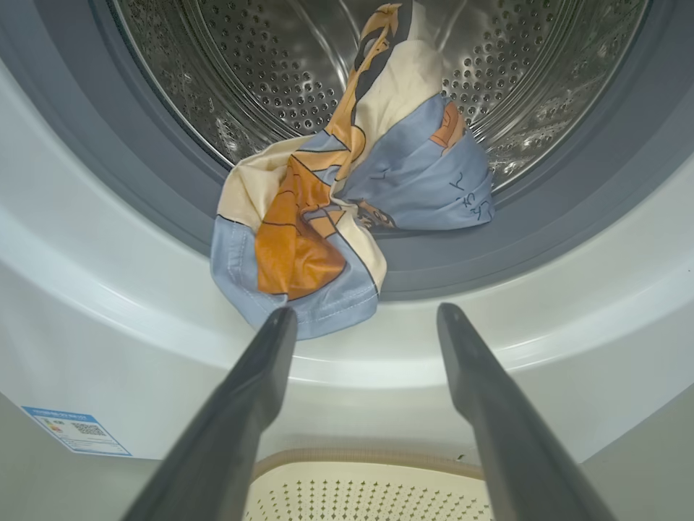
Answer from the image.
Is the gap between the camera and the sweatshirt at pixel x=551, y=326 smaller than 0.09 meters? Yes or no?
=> I can't see the sweatshirt here.
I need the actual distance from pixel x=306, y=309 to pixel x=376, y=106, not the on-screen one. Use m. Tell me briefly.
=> Looks like 0.135 meters.
